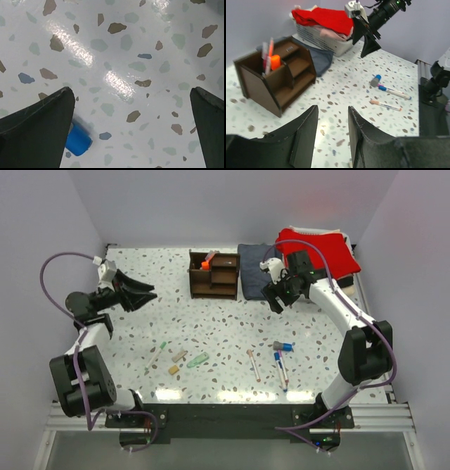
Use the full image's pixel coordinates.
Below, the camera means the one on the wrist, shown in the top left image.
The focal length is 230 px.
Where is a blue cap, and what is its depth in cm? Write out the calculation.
Position in the image: (78, 140)
Endpoints: (67, 148), (85, 130)
Size in pixels = sqrt((85 - 67)^2 + (148 - 130)^2) = 25 px
Actual size ≈ 2.9 cm
Distance from the camera = focal length * actual size / size in pixels = 230 * 2.9 / 25 = 26.7 cm
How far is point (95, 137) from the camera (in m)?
0.297
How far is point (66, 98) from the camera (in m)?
0.131
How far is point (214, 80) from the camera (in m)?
0.282
